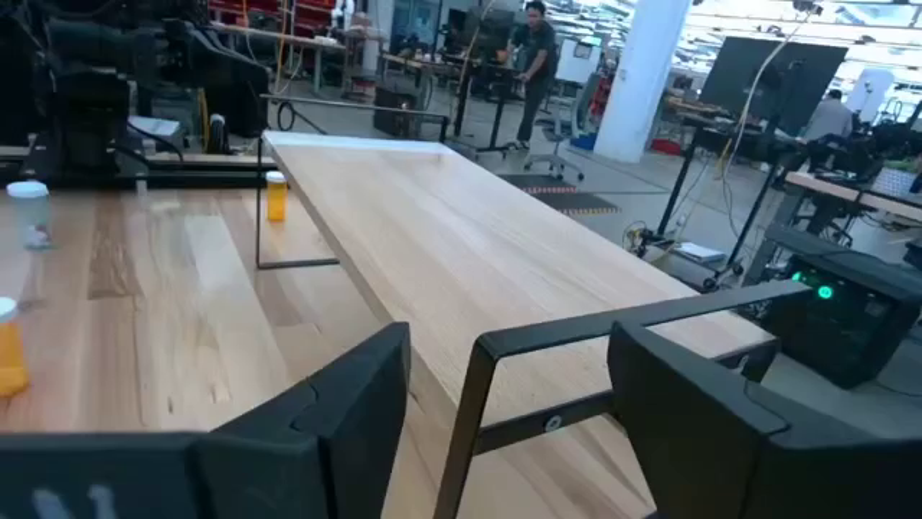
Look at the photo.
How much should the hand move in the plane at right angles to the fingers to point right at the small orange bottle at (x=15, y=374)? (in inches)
12.1 inches left, then 4.7 inches down

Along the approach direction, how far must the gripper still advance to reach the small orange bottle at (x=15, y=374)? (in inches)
Approx. 6.2 inches

